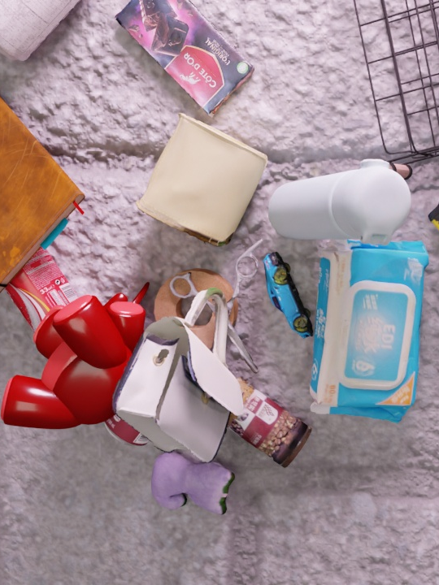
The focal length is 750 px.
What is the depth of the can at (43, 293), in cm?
86.4
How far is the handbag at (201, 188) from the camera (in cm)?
82.3
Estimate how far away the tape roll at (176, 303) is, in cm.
86.7
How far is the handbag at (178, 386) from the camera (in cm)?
77.4
